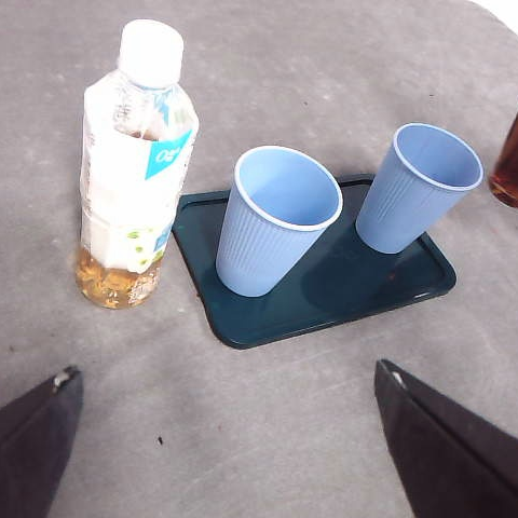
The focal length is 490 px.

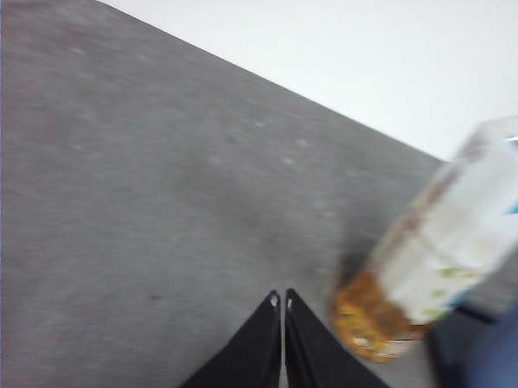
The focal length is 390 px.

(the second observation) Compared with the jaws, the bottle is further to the right in the image.
